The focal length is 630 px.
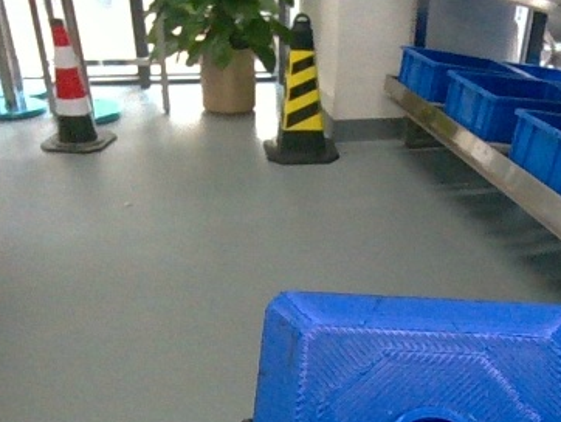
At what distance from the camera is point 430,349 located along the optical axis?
7.1cm

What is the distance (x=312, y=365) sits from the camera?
7.3cm

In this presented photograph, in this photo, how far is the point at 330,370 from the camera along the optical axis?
0.236 feet

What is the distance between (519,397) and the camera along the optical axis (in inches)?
2.66

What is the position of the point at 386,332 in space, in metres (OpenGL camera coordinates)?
(0.013, -0.014, -0.073)

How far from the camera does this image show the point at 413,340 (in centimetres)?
7.2

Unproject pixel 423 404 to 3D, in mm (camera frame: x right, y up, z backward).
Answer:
(16, -22, -68)

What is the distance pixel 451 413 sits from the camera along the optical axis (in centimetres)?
6.5

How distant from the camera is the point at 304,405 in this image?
2.76 inches

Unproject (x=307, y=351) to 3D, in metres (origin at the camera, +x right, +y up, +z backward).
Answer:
(0.003, -0.017, -0.074)

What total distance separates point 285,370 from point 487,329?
25 millimetres

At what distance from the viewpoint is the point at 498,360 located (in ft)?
0.229

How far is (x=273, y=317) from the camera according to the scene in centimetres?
7.9
